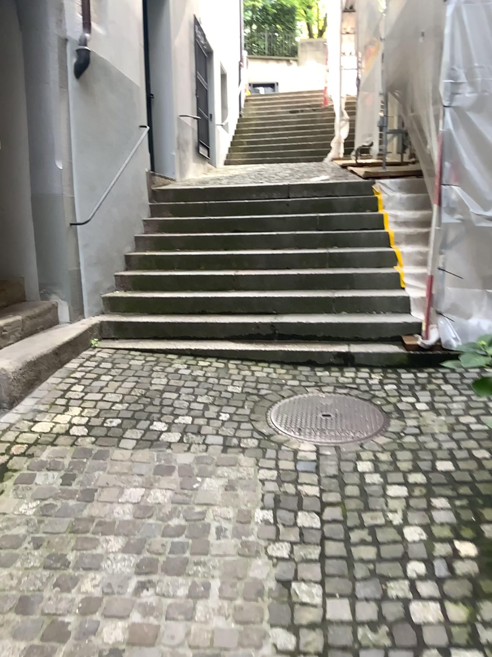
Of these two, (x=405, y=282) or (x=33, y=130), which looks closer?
(x=33, y=130)

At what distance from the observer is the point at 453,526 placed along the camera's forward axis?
224 centimetres

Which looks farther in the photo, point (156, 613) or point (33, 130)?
point (33, 130)

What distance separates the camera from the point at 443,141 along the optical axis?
13.5 feet

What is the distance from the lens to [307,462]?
2.80 meters

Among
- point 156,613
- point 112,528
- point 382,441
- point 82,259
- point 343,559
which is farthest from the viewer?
point 82,259

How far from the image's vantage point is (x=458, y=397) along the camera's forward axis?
349 cm

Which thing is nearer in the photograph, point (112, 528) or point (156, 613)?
point (156, 613)

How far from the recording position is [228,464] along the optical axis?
2.77 m

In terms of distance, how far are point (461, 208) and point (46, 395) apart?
3110 mm

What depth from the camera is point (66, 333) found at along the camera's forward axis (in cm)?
405

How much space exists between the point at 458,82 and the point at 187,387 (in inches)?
114

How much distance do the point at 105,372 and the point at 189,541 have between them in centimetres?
184

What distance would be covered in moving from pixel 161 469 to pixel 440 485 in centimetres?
134

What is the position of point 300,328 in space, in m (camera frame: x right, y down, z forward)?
(0.45, 0.06, 4.48)

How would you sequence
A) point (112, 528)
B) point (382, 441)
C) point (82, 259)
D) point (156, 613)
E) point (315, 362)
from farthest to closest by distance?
1. point (82, 259)
2. point (315, 362)
3. point (382, 441)
4. point (112, 528)
5. point (156, 613)

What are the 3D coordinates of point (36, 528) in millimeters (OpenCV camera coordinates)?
(-886, 877, 2311)

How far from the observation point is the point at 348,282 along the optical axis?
16.2 feet

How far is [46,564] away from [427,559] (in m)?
1.47

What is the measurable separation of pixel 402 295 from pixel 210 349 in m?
1.74

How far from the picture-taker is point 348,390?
12.1 ft

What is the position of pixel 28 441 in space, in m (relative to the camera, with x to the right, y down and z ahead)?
(-1.16, 0.64, 2.91)

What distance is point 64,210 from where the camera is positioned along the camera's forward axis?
14.3 feet
